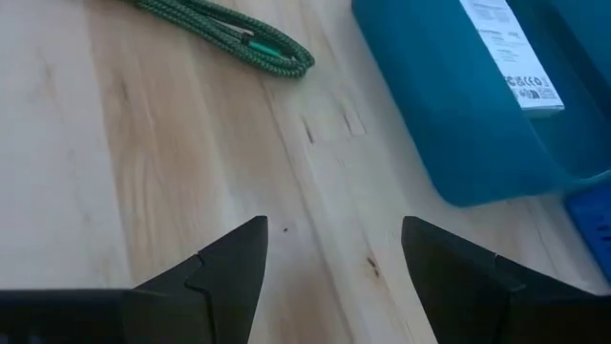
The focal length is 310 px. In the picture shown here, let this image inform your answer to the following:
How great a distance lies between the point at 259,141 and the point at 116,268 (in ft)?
0.267

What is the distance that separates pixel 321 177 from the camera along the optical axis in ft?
0.529

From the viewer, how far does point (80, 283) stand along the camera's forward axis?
0.110 meters

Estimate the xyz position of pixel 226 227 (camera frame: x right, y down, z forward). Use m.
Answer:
(-0.035, 0.023, 0.135)

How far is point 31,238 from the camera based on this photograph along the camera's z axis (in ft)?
0.359

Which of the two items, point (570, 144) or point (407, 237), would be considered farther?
point (570, 144)

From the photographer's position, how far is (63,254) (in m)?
0.111

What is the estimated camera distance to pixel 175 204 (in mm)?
131

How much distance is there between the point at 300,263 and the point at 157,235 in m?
0.062

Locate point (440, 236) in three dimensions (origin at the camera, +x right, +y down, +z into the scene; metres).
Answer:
(0.038, 0.017, 0.087)

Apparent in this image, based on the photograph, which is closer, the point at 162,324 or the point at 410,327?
the point at 162,324

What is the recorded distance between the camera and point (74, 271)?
0.361 feet

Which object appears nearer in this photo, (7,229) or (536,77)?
(7,229)

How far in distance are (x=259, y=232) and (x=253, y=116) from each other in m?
0.085

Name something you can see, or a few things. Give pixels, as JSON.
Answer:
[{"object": "cord", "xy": [224, 34]}]

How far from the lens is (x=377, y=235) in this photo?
16.0 centimetres

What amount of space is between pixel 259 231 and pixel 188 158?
6.7cm

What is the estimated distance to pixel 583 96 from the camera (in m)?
0.288
